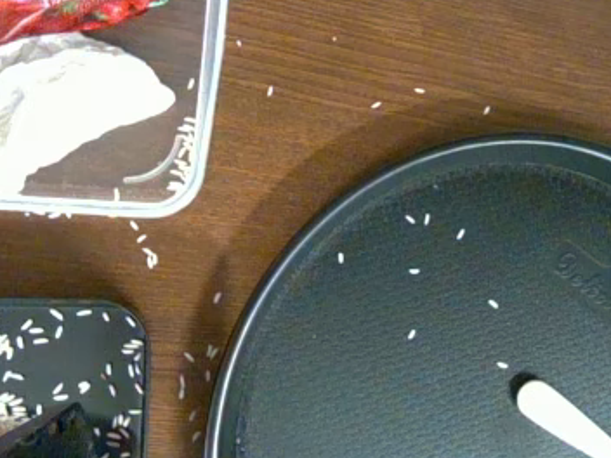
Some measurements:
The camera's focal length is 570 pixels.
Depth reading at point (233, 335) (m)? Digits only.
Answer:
0.298
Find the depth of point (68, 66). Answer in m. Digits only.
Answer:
0.294
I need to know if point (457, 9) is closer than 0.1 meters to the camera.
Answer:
No
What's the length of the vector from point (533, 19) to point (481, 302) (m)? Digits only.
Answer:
0.179
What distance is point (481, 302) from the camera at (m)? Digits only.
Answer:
0.328
